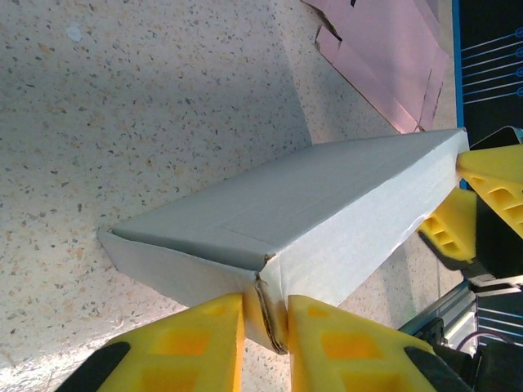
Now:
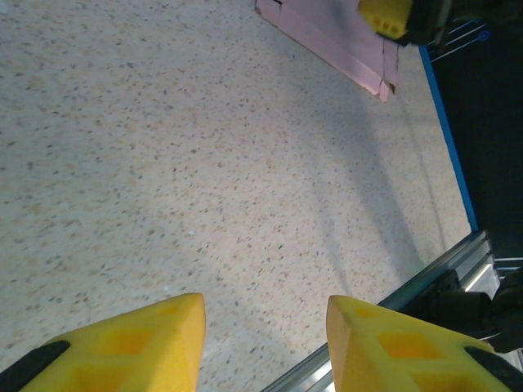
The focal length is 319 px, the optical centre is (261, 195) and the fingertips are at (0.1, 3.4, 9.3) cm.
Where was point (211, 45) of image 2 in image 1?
[267, 81]
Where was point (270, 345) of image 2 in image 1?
[268, 390]
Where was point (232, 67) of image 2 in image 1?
[283, 106]
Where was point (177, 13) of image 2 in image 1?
[241, 45]
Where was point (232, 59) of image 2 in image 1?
[284, 97]
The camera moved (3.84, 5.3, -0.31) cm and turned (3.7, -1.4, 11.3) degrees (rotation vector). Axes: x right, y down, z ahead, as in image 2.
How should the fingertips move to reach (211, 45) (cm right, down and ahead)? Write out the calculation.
Same point in image 1: (267, 81)
Lens distortion: small
Without the rotation = (267, 81) rotated by (-3.7, 1.4, -11.3) degrees = (255, 104)
Parallax in y = 104 - 45 = 59 px
Pixels from centre = 104 - 195 = -91 px
Depth = (focal length * move down - pixels from centre * move ahead) / parallax = (319 * 5.3 - (-91) * (-0.31)) / 59 = (1690.7 - 28.21) / 59 = 1662.49 / 59 = 28.2 cm
Right of the camera = (x - centre x) * depth / focal length = (211 - 261) * 28.2 / 319 = -4.4 cm
Down from the camera = (y - centre y) * depth / focal length = (45 - 195) * 28.2 / 319 = -13.3 cm
Offset = (right, down, depth) - fingertips = (-4.4, -13.3, 28.2) - (0.1, 3.4, 9.3) = (-4.5, -16.7, 18.9) cm
If I closed now, would that point be between the fingertips? no
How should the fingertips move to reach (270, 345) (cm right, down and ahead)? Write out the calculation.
Same point in image 1: (268, 390)
Lens distortion: small
Without the rotation = (268, 390) rotated by (-3.7, 1.4, -11.3) degrees = (318, 414)
Parallax in y = 414 - 345 = 69 px
Pixels from centre = 414 - 195 = 219 px
Depth = (focal length * move down - pixels from centre * move ahead) / parallax = (319 * 5.3 - 219 * (-0.31)) / 69 = (1690.7 - (-67.89)) / 69 = 1758.59 / 69 = 25.5 cm
Right of the camera = (x - centre x) * depth / focal length = (270 - 261) * 25.5 / 319 = 0.7 cm
Down from the camera = (y - centre y) * depth / focal length = (345 - 195) * 25.5 / 319 = 12.0 cm
Offset = (right, down, depth) - fingertips = (0.7, 12.0, 25.5) - (0.1, 3.4, 9.3) = (0.6, 8.6, 16.2) cm
If I closed now, would that point be between the fingertips? no
